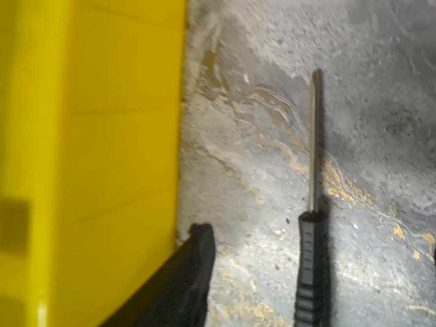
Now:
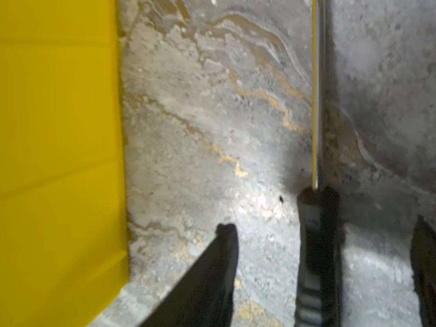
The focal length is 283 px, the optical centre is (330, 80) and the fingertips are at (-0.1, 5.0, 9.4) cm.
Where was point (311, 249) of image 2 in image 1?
[307, 255]
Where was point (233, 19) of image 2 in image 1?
[259, 92]
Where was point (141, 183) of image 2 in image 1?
[188, 207]
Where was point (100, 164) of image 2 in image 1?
[162, 192]
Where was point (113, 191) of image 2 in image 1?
[169, 213]
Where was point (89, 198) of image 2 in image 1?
[152, 219]
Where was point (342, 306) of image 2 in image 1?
[330, 306]
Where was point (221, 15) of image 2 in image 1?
[251, 90]
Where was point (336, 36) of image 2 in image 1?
[326, 105]
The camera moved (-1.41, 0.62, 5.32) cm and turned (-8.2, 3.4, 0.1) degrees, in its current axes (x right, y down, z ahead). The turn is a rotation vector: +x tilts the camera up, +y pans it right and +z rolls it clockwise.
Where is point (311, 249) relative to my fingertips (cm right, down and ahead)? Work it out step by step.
Match in image 1: (307, 255)
Lens distortion: small
Without the rotation = (307, 255) rotated by (8.2, -3.4, -0.1) degrees = (293, 204)
Shift in y = 204 - 249 = -45 px
Pixels from centre = 204 - 80 = 124 px
Depth = (focal length * move down - pixels from centre * move ahead) / shift = (283 * 0.62 - 124 * 5.32) / (-45) = (175.46 - 659.68) / (-45) = -484.22 / (-45) = 10.8 cm
Right of the camera ≈ -0.7 cm
Down from the camera ≈ 6.1 cm
From the fingertips = (right, down, depth) - fingertips = (-0.7, 6.1, 10.8) - (-0.1, 5.0, 9.4) = (-0.6, 1.1, 1.4) cm
Between the fingers? maybe
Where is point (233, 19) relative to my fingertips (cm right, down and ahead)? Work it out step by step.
Match in image 1: (259, 92)
Lens distortion: small, but non-square pixels can throw off triangulation
Depth ≈ 11.5 cm
Right of the camera ≈ -4.0 cm
Down from the camera ≈ -2.3 cm
From the fingertips = (right, down, depth) - fingertips = (-4.0, -2.3, 11.5) - (-0.1, 5.0, 9.4) = (-3.9, -7.3, 2.1) cm
Between the fingers? no
